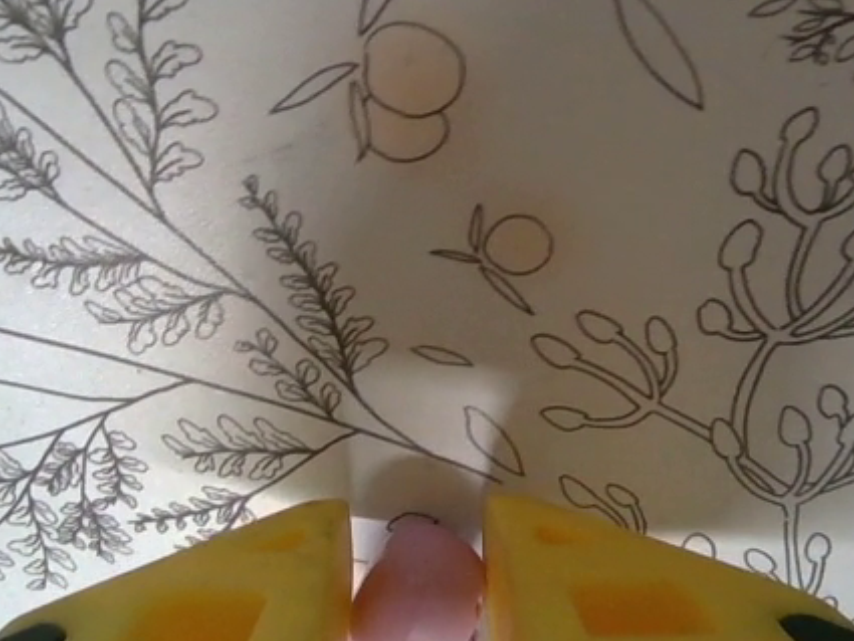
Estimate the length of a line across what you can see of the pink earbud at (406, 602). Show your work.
Real size ≈ 1.5 cm
Edge pixels: (362, 580), (475, 637)
Size in the image = √((475 - 362)² + (637 - 580)²) = 127 px
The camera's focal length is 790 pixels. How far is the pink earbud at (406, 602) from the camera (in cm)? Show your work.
Distance from the camera = focal length · real size / size in the image = 790 · 1.5 / 127 = 9.3 cm
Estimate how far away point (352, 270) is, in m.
0.082
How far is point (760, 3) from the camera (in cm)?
6.6
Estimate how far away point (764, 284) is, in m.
0.078
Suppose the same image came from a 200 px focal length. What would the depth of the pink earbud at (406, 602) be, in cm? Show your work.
Distance from the camera = focal length · real size / size in the image = 200 · 1.5 / 127 = 2.4 cm
